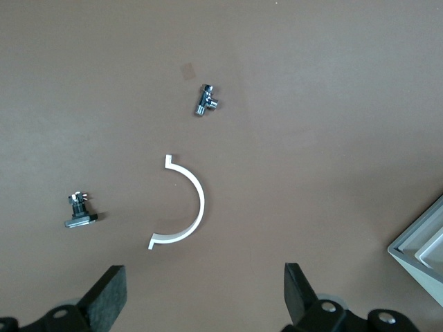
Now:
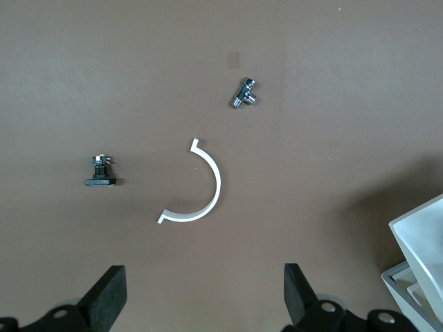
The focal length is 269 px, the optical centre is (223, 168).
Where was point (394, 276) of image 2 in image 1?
[400, 247]
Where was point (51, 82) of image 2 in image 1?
[12, 131]
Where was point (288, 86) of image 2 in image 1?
[246, 84]
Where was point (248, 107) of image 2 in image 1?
[212, 112]
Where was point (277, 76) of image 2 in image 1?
[234, 77]
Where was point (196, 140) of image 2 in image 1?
[169, 156]
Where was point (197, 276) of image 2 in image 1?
[202, 296]
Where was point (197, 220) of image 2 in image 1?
[188, 236]
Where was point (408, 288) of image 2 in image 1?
[416, 255]
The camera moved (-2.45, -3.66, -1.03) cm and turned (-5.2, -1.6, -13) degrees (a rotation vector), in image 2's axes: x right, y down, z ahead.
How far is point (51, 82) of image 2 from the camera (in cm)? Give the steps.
Same point in image 1: (12, 131)
Lens distortion: small
Without the rotation = (12, 131) rotated by (5.2, 1.6, 13) degrees = (35, 61)
Shift in y = 61 - 82 = -21 px
Pixels from centre = 61 - 168 = -107 px
Depth = (focal length * move down - pixels from centre * move ahead) / shift = (269 * (-3.66) - (-107) * (-1.03)) / (-21) = (-984.54 - 110.21) / (-21) = -1094.75 / (-21) = 52.1 cm
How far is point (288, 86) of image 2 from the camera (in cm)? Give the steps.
Same point in image 1: (246, 84)
Lens distortion: small
Without the rotation = (246, 84) rotated by (5.2, 1.6, 13) degrees = (276, 65)
Shift in y = 65 - 86 = -21 px
Pixels from centre = 65 - 168 = -103 px
Depth = (focal length * move down - pixels from centre * move ahead) / shift = (269 * (-3.66) - (-103) * (-1.03)) / (-21) = (-984.54 - 106.09) / (-21) = -1090.63 / (-21) = 51.9 cm
